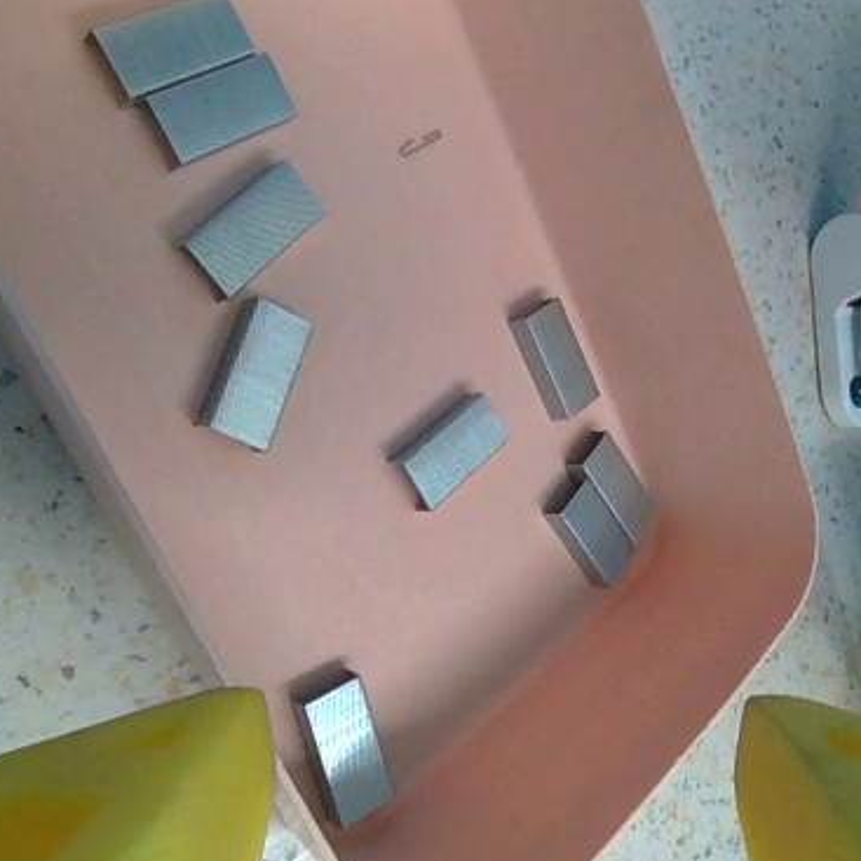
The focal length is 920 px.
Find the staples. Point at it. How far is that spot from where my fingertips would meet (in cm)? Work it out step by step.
Where the fingertips would meet: at (502, 742), depth ~ 9.3 cm
Staples: at (256, 231), depth ~ 16.7 cm
Forward = object depth - fingertip depth = 16.7 - 9.3 = 7.4 cm
Right of the fingertips ~ -4.4 cm
Down from the fingertips ~ -6.6 cm
Distance = sqrt(forward**2 + right**2 + down**2) = sqrt(7.4**2 + (-4.4)**2 + (-6.6)**2) = 10.8 cm
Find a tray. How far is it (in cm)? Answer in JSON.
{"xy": [690, 247], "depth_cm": 19.7}
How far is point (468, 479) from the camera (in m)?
0.200
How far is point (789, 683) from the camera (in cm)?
27.2
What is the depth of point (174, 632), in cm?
16.0
